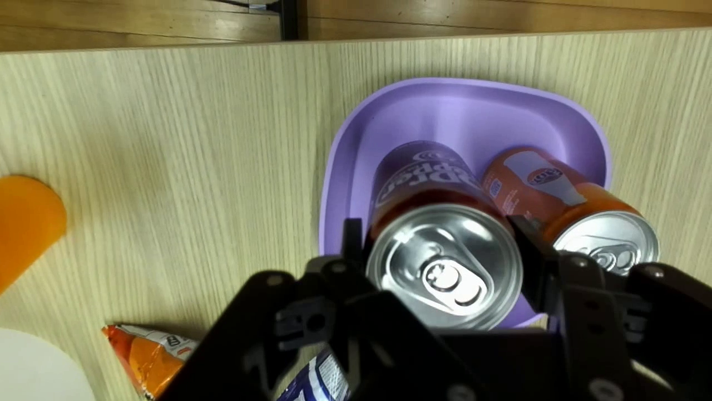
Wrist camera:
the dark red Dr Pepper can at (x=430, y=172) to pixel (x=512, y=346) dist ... 0.088 metres.
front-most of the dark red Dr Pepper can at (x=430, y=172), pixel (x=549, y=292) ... Pixel (x=549, y=292).
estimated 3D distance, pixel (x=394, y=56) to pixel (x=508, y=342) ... 0.209 metres.
